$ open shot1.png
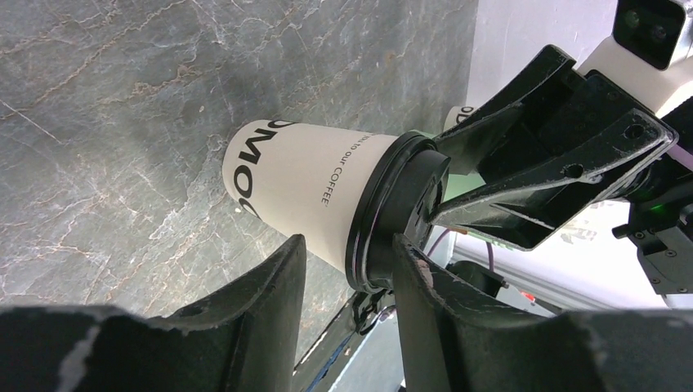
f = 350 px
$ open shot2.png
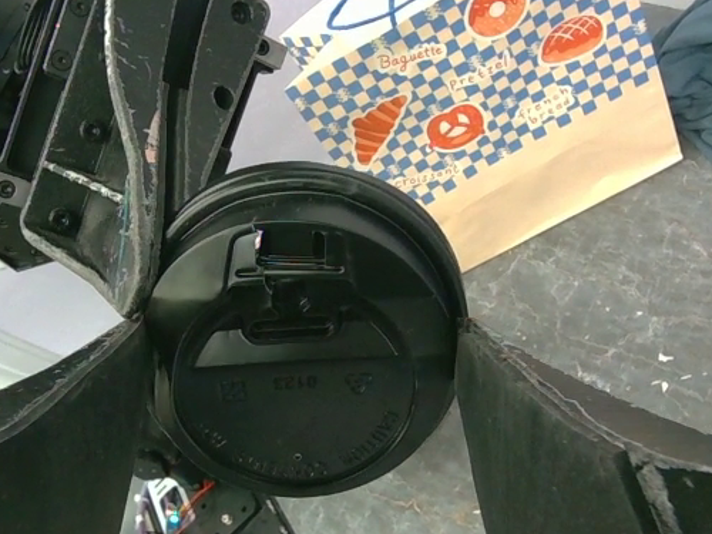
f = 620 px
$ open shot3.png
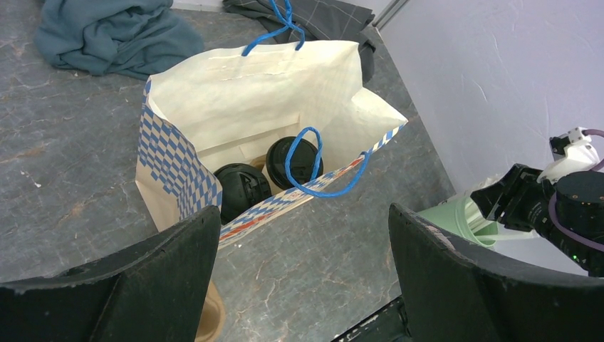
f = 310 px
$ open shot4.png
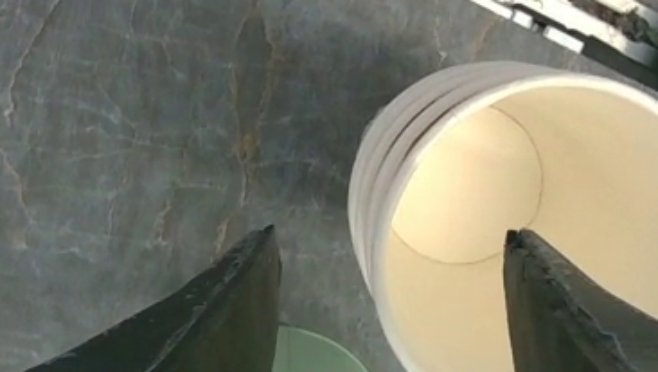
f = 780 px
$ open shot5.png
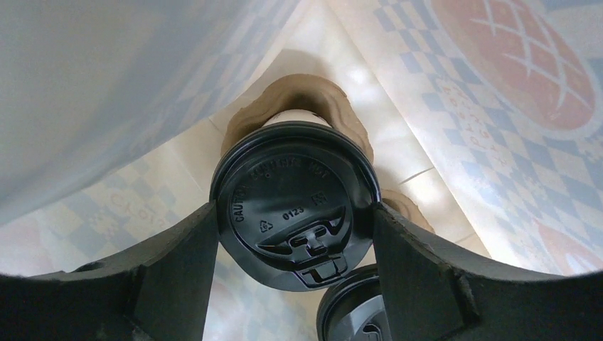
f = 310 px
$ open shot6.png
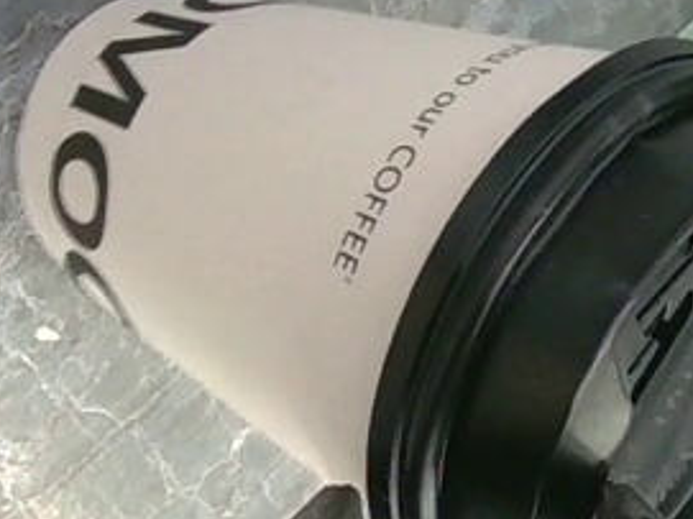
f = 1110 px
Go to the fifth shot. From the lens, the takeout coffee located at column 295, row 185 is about 138 mm away.
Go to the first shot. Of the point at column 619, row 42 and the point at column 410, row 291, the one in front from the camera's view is the point at column 410, row 291.
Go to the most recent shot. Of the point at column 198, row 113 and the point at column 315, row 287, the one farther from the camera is the point at column 198, row 113.
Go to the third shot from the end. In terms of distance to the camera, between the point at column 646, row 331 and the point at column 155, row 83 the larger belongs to the point at column 155, row 83.
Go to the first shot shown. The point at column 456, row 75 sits 518 mm from the camera.
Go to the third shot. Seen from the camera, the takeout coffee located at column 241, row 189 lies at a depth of 405 mm.
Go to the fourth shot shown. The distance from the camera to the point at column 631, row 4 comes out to 382 mm.
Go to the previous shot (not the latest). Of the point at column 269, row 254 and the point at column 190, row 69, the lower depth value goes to the point at column 269, row 254.
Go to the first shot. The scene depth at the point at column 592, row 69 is 218 mm.
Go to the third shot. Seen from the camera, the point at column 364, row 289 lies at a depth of 603 mm.
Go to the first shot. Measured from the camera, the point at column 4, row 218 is 140 mm away.
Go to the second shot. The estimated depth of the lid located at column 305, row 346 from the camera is 145 mm.
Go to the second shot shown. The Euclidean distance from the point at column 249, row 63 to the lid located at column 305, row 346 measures 106 mm.
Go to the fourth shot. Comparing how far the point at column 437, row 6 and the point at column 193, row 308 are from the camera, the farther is the point at column 437, row 6.
